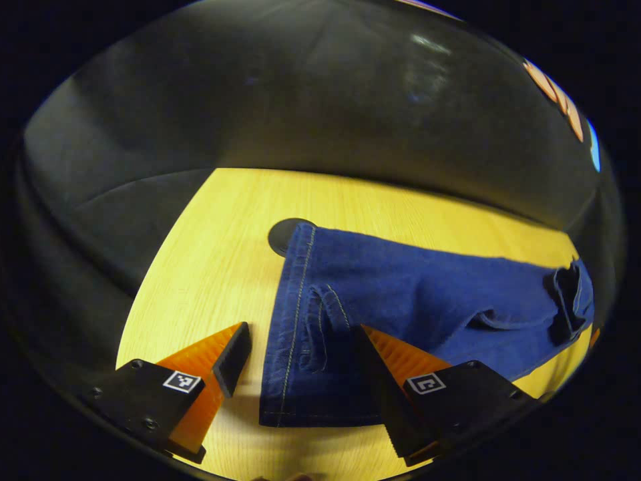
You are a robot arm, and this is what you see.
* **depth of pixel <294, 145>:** 10.3 inches
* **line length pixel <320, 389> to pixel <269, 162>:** 12.2 inches
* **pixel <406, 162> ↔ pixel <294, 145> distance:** 6.3 inches
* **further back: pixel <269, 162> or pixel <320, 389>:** pixel <269, 162>
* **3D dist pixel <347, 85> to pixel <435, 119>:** 4.7 inches
